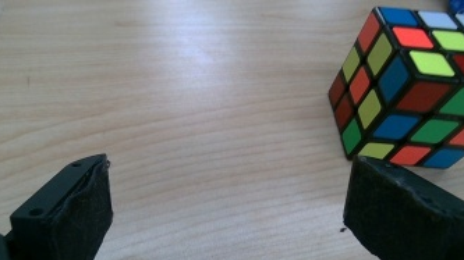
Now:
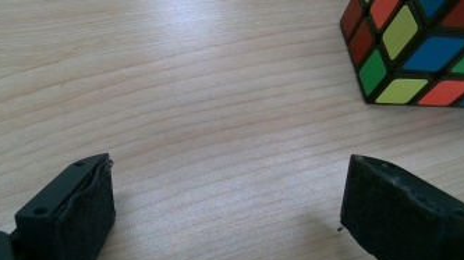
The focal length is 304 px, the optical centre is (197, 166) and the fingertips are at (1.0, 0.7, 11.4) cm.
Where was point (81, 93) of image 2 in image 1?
[119, 141]
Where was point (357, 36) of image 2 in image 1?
[340, 106]
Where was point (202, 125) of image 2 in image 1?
[215, 171]
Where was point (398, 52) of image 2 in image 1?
[369, 124]
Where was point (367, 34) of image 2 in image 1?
[347, 106]
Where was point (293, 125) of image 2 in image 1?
[287, 175]
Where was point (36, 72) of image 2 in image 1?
[84, 122]
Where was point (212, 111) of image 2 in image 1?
[223, 160]
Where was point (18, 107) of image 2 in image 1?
[69, 149]
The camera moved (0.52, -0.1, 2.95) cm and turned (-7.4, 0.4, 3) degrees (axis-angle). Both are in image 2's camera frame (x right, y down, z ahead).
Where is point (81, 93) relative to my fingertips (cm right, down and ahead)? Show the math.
In image 1: (119, 141)
Lens distortion: small
Corrected for the turn = (119, 141) rotated by (7.4, -0.4, -3) degrees = (113, 105)
Parallax in x = 113 − 81 = 32 px
Pixels from centre = 113 − 197 = -84 px
Depth = (focal length × move right − pixels from centre × move ahead) ÷ parallax = (304 × 0.52 − (-84) × 2.95) ÷ 32 = (158.08 − (-247.8)) ÷ 32 = 405.88 ÷ 32 = 12.7 cm
Right of the camera = (x − centre x) × depth ÷ focal length = (81 − 197) × 12.7 ÷ 304 = -4.8 cm
Down from the camera = (y − centre y) × depth ÷ focal length = (93 − 166) × 12.7 ÷ 304 = -3.0 cm
From the fingertips = (right, down, depth) − fingertips = (-4.8, -3.0, 12.7) − (1.0, 0.7, 11.4) = (-5.8, -3.7, 1.3) cm
Would closing now pinch that exact spot? no
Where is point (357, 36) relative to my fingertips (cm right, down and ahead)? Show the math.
In image 1: (340, 106)
Lens distortion: small
Corrected for the turn = (340, 106) rotated by (7.4, -0.4, -3) degrees = (338, 56)
Parallax in y = 56 − 36 = 20 px
Pixels from centre = 56 − 166 = -110 px
Depth = (focal length × move down − pixels from centre × move ahead) ÷ parallax = (304 × (-0.1) − (-110) × 2.95) ÷ 20 = (-30.4 − (-324.5)) ÷ 20 = 294.1 ÷ 20 = 14.7 cm
Right of the camera = (x − centre x) × depth ÷ focal length = (357 − 197) × 14.7 ÷ 304 = 7.7 cm
Down from the camera = (y − centre y) × depth ÷ focal length = (36 − 166) × 14.7 ÷ 304 = -6.3 cm
From the fingertips = (right, down, depth) − fingertips = (7.7, -6.3, 14.7) − (1.0, 0.7, 11.4) = (6.7, -7.0, 3.3) cm
Would closing now pinch that exact spot? no
